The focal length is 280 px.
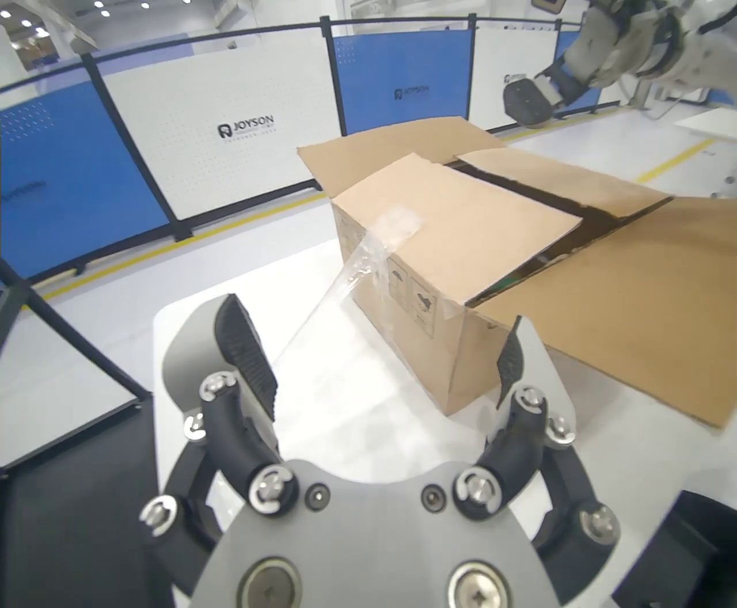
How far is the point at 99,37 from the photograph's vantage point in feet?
5.26

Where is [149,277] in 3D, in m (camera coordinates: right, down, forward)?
(-1.483, -0.177, 1.747)

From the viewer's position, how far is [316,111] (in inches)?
83.93

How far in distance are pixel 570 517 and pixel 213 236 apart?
2460 mm

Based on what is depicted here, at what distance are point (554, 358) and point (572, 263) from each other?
177 mm

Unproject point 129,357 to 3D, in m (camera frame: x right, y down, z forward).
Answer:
(-1.181, 0.256, 1.264)

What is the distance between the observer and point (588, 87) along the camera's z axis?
246mm

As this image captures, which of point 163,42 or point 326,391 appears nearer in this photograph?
point 326,391

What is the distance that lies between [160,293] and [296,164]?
1.44 m

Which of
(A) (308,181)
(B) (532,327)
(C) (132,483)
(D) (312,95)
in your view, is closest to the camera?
(B) (532,327)

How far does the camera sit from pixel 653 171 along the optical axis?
7.569ft

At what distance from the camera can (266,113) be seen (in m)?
1.97

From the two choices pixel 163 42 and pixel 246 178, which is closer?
pixel 163 42

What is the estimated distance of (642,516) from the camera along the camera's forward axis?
0.20m

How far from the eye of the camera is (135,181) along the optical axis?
5.884ft

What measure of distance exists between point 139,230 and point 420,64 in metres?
2.67

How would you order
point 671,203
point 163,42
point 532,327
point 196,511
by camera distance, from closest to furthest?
point 196,511
point 532,327
point 671,203
point 163,42

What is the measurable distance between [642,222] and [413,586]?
31.3 cm

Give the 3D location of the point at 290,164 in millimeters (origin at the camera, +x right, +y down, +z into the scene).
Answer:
(-703, -1166, 2249)

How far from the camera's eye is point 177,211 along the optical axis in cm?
201.8

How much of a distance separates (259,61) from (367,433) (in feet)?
8.10

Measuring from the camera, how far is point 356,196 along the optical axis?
31.8 centimetres

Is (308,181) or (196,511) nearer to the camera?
(196,511)
